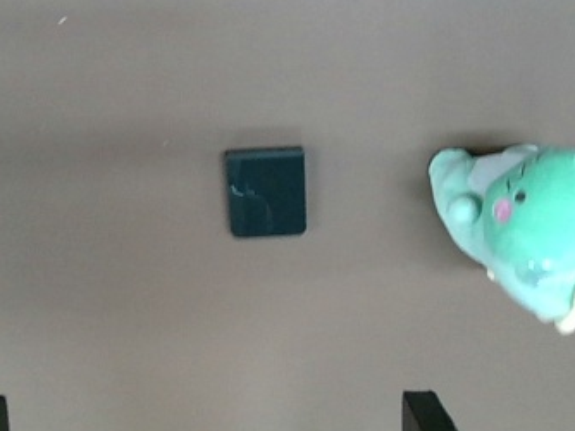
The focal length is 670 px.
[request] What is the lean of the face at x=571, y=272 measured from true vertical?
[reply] 68 degrees
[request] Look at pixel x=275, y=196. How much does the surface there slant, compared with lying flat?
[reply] 0 degrees
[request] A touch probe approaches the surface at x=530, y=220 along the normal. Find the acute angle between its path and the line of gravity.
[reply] 47 degrees
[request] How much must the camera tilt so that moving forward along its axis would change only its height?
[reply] 24 degrees
